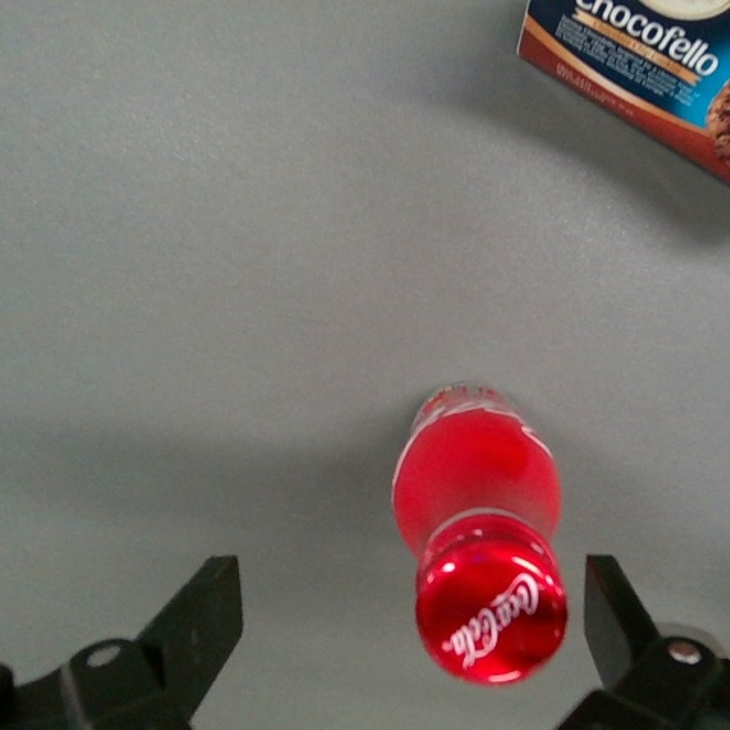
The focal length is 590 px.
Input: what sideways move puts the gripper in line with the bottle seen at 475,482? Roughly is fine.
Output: right 2 cm
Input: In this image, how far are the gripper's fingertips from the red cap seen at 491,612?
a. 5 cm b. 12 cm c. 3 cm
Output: a
